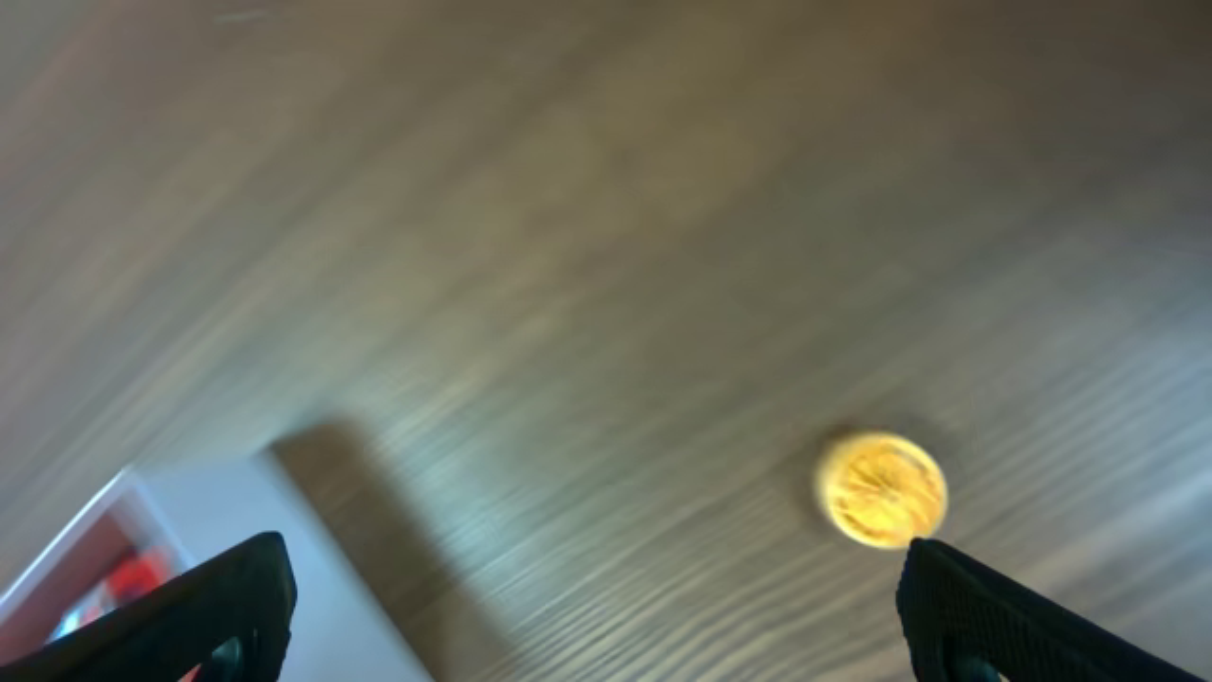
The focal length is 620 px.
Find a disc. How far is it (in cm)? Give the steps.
Pixel: (881, 487)
Edge pixels: (881, 432), (881, 548)
Apparent size = 548 - 432 = 116 px
True size ~ 5.2 cm
Distance = focal length * true size / apparent size = 620 * 5.2 / 116 = 27.8 cm
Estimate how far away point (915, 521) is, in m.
0.274
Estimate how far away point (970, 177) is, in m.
0.292
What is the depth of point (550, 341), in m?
0.339
